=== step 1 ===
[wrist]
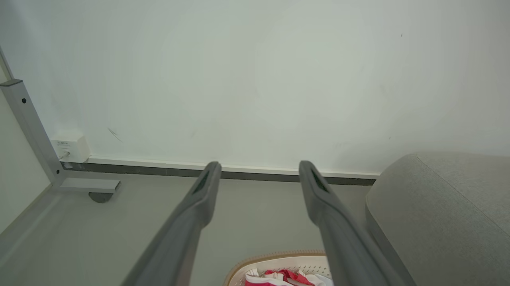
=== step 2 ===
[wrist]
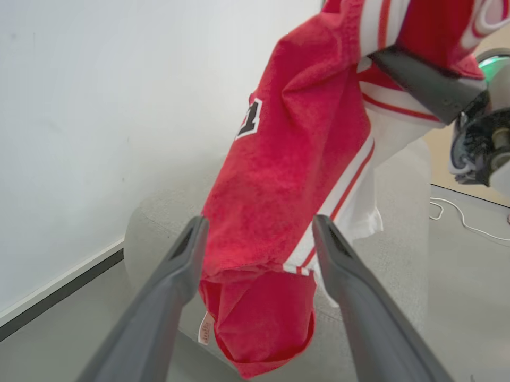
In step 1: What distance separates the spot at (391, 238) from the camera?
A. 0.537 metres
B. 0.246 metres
A
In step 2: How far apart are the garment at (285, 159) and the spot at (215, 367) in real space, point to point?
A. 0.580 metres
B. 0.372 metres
A
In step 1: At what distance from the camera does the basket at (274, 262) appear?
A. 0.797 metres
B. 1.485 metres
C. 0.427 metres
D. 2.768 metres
C
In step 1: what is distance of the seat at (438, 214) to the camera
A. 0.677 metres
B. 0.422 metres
B
